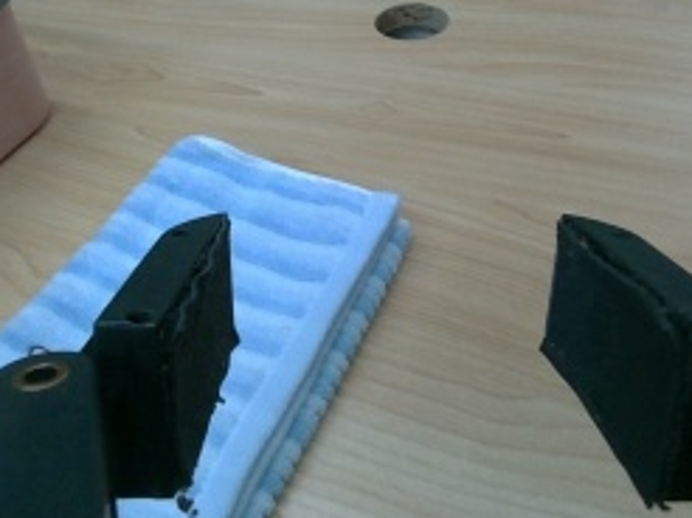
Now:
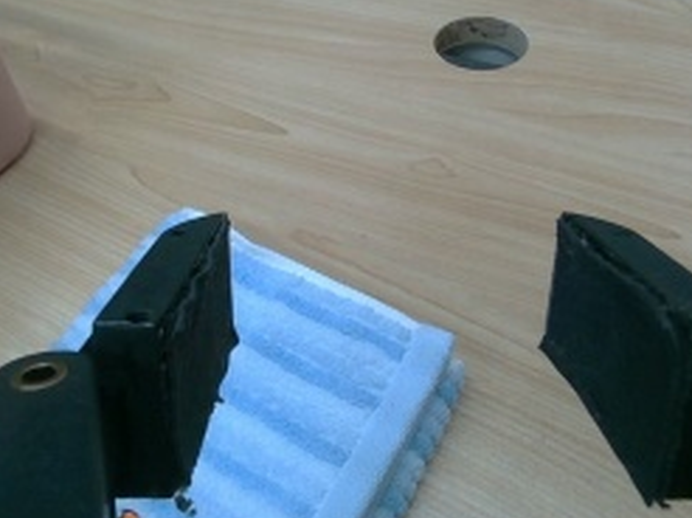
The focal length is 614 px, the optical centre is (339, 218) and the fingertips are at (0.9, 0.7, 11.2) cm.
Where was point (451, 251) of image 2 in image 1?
[397, 160]
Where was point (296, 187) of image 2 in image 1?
[272, 128]
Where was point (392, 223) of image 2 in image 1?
[349, 146]
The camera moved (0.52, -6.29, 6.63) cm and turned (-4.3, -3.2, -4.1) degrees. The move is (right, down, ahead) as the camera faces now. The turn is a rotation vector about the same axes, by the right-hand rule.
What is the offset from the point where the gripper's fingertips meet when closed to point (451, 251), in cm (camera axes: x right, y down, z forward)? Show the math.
In image 1: (397, 160)
Lens distortion: small
Corrected for the turn = (397, 160) rotated by (4.3, 3.2, 4.1) degrees = (438, 118)
Parallax in y = 118 - 251 = -133 px
Pixels from centre = 118 - 218 = -100 px
Depth = (focal length · move down - pixels from centre · move ahead) / parallax = (614 · (-6.29) - (-100) · 6.63) / (-133) = (-3862.06 - (-663)) / (-133) = -3199.06 / (-133) = 24.1 cm
Right of the camera = (x - centre x) · depth / focal length = (451 - 339) · 24.1 / 614 = 4.4 cm
Down from the camera = (y - centre y) · depth / focal length = (251 - 218) · 24.1 / 614 = 1.3 cm
From the fingertips = (right, down, depth) - fingertips = (4.4, 1.3, 24.1) - (0.9, 0.7, 11.2) = (3.5, 0.6, 12.9) cm
Between the fingers? no
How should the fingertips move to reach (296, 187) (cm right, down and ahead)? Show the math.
In image 1: (272, 128)
Lens distortion: small
Corrected for the turn = (272, 128) rotated by (4.3, 3.2, 4.1) degrees = (314, 77)
Parallax in y = 77 - 187 = -110 px
Pixels from centre = 77 - 218 = -141 px
Depth = (focal length · move down - pixels from centre · move ahead) / parallax = (614 · (-6.29) - (-141) · 6.63) / (-110) = (-3862.06 - (-934.83)) / (-110) = -2927.23 / (-110) = 26.6 cm
Right of the camera = (x - centre x) · depth / focal length = (296 - 339) · 26.6 / 614 = -1.9 cm
Down from the camera = (y - centre y) · depth / focal length = (187 - 218) · 26.6 / 614 = -1.3 cm
From the fingertips = (right, down, depth) - fingertips = (-1.9, -1.3, 26.6) - (0.9, 0.7, 11.2) = (-2.8, -2.0, 15.4) cm
Between the fingers? no
